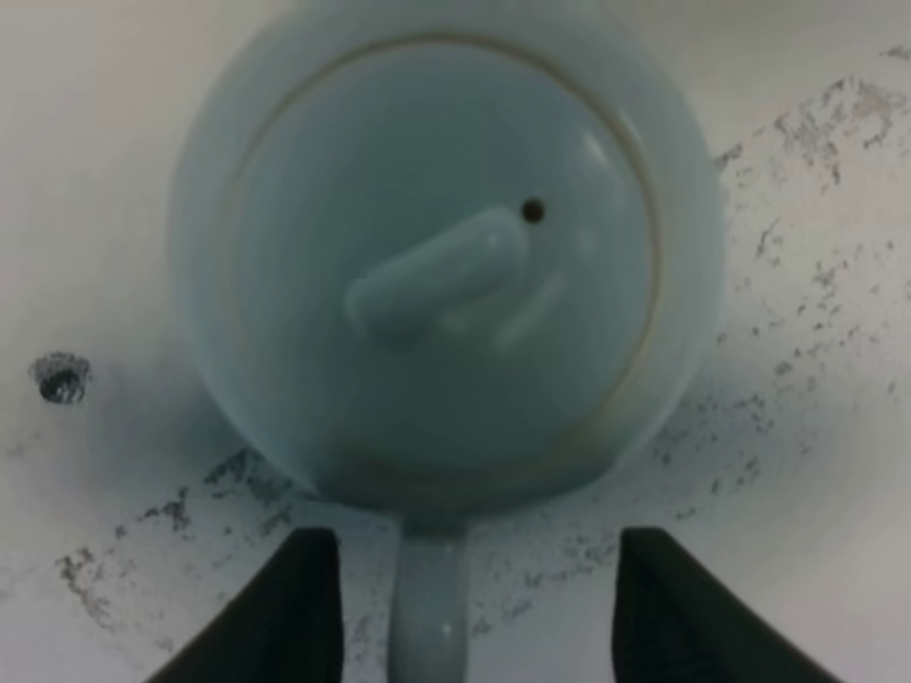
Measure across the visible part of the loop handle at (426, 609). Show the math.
True span ≈ 1.6 cm
Endpoints: (390, 609), (467, 609)
Span in pixels = 467 − 390 = 77 px
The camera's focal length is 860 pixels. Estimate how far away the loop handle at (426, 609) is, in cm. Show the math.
Depth = focal length × true span / span in pixels = 860 × 1.6 / 77 = 17.9 cm
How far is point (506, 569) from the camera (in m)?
0.176
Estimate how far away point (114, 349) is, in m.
0.167
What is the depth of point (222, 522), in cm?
17.3
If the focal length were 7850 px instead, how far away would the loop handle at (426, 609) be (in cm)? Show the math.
Depth = focal length × true span / span in pixels = 7850 × 1.6 / 77 = 163.1 cm
